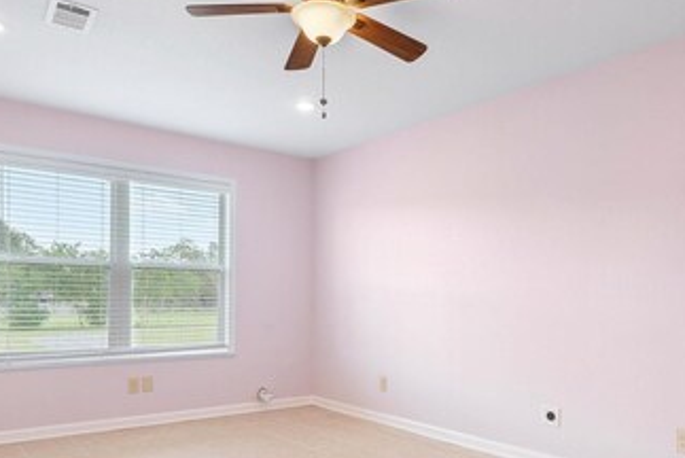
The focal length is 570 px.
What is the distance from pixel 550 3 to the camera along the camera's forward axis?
2832mm

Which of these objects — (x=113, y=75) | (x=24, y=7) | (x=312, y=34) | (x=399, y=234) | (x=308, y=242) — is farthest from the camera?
(x=308, y=242)

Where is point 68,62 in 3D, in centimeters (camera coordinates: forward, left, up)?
(384, 164, 98)

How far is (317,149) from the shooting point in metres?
5.68

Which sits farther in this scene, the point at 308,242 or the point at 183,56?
the point at 308,242

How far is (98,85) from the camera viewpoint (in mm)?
4202

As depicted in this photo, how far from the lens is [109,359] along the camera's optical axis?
4745 mm

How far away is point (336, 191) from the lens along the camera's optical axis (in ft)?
18.8

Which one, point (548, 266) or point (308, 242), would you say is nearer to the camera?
point (548, 266)

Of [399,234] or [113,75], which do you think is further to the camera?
[399,234]

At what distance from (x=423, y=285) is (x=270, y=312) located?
1.73 meters

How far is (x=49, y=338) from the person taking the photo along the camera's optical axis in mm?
4587

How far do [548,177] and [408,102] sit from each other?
1.18 meters

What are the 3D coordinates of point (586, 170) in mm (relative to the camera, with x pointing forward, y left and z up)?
(3494, -1525, 348)

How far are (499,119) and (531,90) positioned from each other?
309 mm

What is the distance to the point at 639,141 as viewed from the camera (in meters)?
3.23

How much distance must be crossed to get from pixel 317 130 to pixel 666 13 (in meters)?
2.87

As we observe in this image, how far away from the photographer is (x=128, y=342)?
4893 millimetres

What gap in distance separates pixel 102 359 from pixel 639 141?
4224mm

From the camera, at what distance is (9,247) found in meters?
4.52

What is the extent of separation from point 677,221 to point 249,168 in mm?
3825

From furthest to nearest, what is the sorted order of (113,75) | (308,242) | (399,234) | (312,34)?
1. (308,242)
2. (399,234)
3. (113,75)
4. (312,34)

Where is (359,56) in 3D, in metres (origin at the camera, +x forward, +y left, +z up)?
(3.53, -0.12, 0.99)
